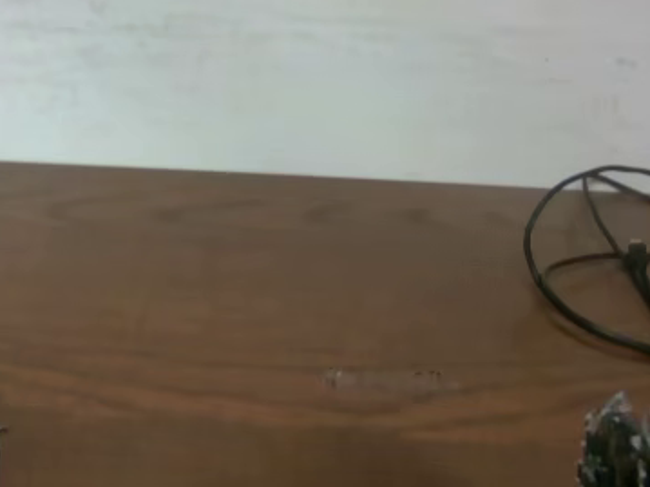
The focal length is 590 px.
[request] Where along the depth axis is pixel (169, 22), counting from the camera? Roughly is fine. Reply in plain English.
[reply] The camera is 550 mm from pixel (169, 22).
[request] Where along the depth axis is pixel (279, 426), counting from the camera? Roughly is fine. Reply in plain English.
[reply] The camera is 321 mm from pixel (279, 426).
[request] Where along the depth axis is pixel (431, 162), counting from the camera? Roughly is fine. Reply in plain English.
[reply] The camera is 618 mm from pixel (431, 162).
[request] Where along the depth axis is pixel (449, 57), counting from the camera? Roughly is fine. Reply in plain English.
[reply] The camera is 567 mm from pixel (449, 57).
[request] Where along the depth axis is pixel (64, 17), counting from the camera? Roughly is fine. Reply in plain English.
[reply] The camera is 547 mm from pixel (64, 17).
